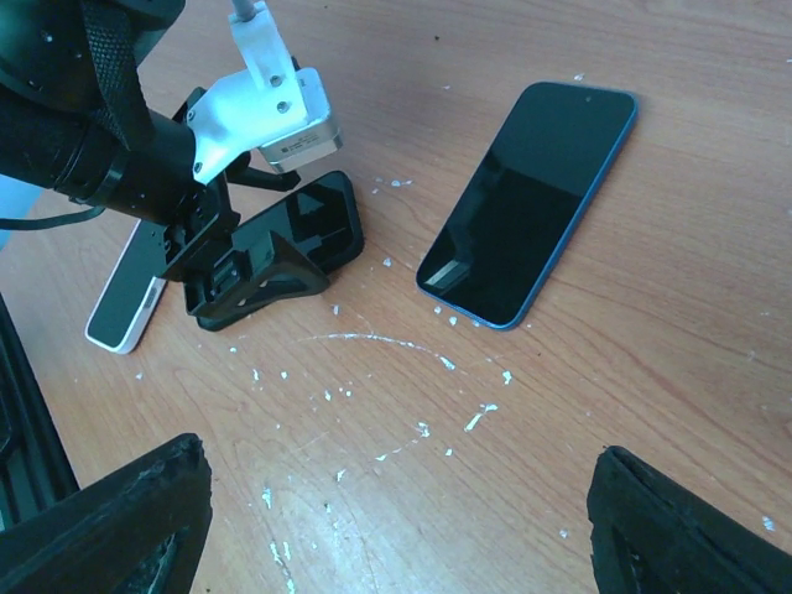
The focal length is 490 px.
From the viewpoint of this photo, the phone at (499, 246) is 0.269 meters away.
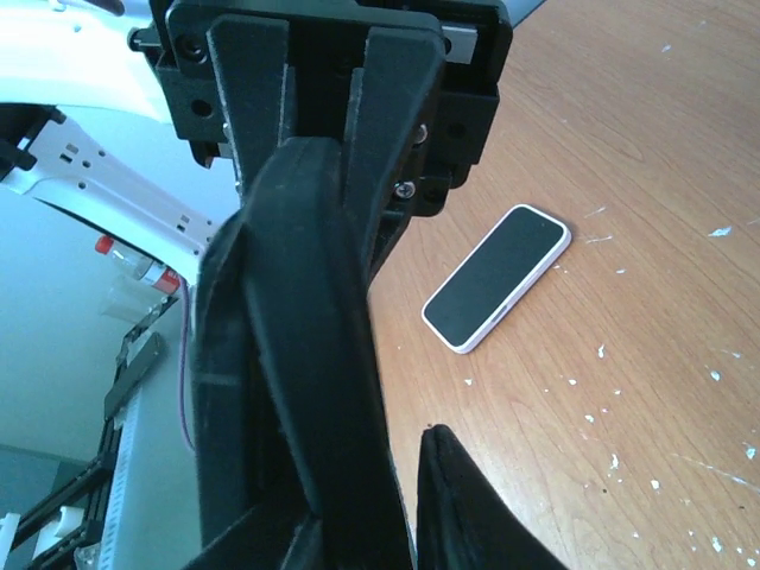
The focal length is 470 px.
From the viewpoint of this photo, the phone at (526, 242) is 0.427 meters away.
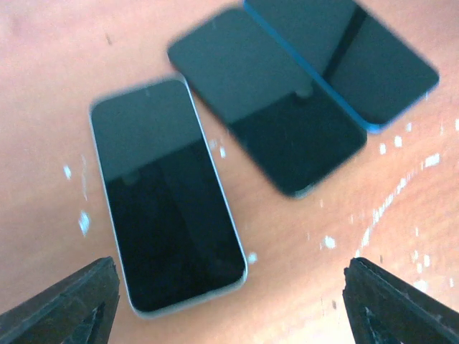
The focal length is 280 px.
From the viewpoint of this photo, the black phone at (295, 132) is 0.186 meters away.
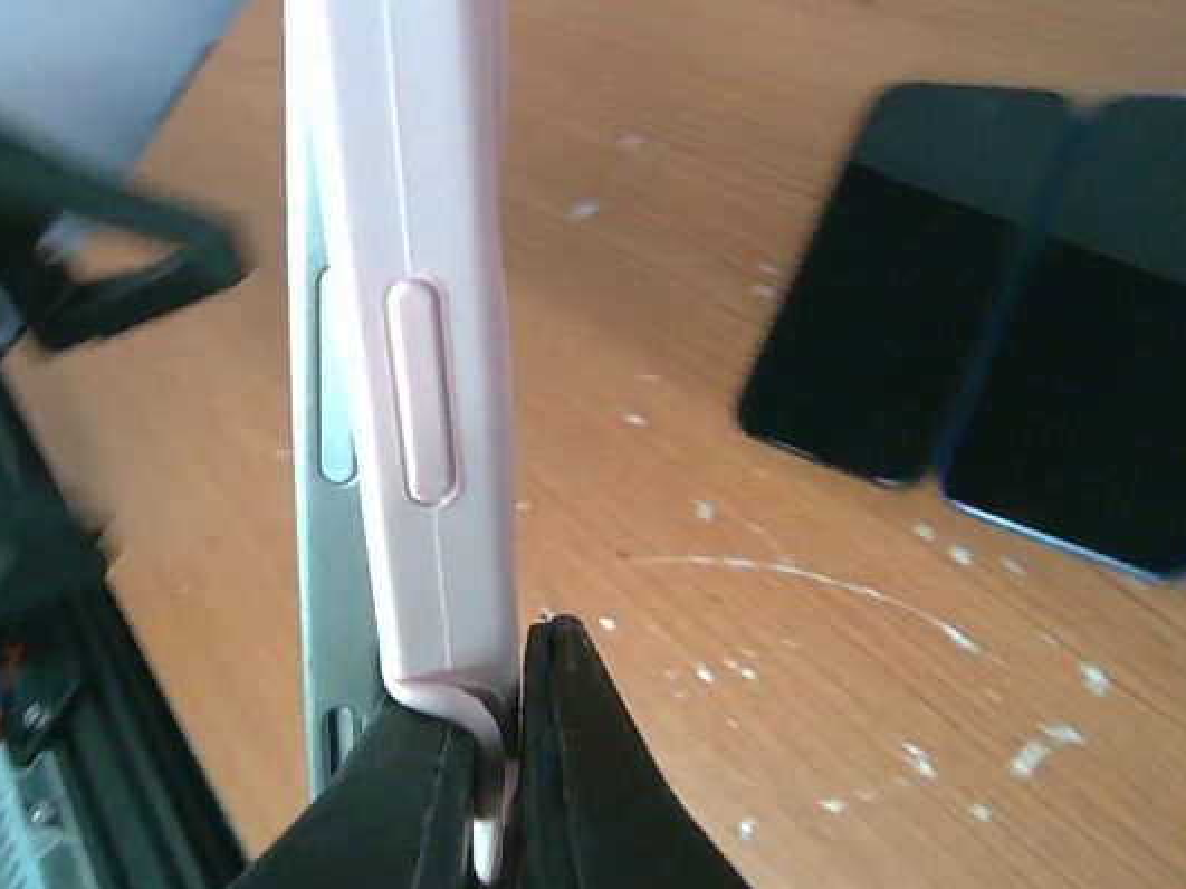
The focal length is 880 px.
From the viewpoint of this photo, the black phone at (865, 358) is 0.300 meters away.
